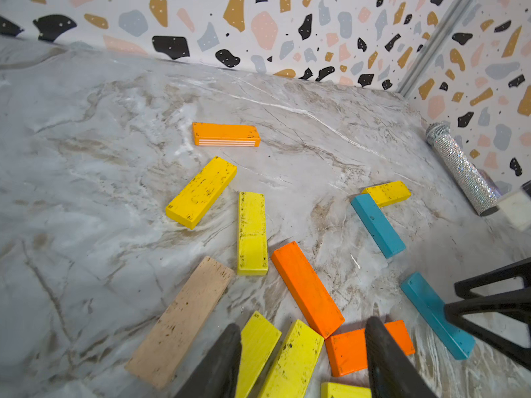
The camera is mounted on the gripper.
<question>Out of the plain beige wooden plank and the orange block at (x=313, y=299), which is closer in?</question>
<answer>Of the plain beige wooden plank and the orange block at (x=313, y=299), nearest the camera position is the plain beige wooden plank.</answer>
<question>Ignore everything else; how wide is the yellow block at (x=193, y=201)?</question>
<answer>To grasp the yellow block at (x=193, y=201), the gripper must open about 33 mm.</answer>
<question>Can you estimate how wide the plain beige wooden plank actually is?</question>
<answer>The plain beige wooden plank is roughly 29 mm across.</answer>
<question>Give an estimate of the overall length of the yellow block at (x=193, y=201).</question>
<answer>The object referred to as the yellow block at (x=193, y=201) is roughly 88 mm long.</answer>
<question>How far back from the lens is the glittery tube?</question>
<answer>Seen from the camera, the glittery tube lies at a depth of 439 mm.</answer>
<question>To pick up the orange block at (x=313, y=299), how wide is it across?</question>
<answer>The estimated width of the orange block at (x=313, y=299) is 31 mm.</answer>
